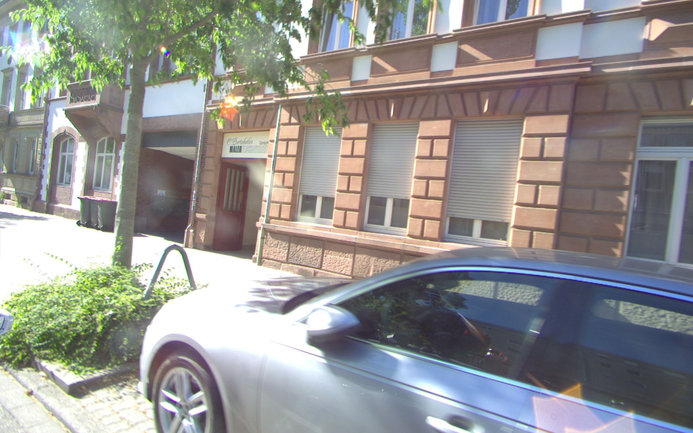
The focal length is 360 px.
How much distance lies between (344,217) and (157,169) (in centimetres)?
937

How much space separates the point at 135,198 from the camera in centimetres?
412

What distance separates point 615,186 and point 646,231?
1.12m

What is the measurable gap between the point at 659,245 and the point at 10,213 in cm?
2252

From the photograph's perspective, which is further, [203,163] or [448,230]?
[203,163]

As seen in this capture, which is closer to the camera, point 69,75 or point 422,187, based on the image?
point 69,75

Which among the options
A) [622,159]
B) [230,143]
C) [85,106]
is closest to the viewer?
[622,159]

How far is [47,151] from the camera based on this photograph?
54.9 feet

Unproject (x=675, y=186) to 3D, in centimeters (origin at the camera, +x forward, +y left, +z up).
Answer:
(577, -531, 63)

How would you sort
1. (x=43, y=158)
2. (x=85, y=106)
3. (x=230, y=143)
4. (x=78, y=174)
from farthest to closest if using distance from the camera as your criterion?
(x=43, y=158) → (x=78, y=174) → (x=85, y=106) → (x=230, y=143)

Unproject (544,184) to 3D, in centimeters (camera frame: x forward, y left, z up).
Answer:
(592, -326, 66)

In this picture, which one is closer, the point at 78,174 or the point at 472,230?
the point at 472,230

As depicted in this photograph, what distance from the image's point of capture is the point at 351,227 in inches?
307

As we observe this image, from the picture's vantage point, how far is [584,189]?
572cm

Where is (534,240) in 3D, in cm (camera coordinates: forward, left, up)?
(595, -310, -22)

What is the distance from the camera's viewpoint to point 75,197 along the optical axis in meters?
15.1

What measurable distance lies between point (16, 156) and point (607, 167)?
86.5 feet

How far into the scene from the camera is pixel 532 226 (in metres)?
5.97

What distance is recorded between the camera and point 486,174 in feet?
21.6

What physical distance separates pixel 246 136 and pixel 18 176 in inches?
641

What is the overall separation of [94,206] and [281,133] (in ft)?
27.0

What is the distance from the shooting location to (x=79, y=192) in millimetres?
14930

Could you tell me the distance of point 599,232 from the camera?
5.58 metres
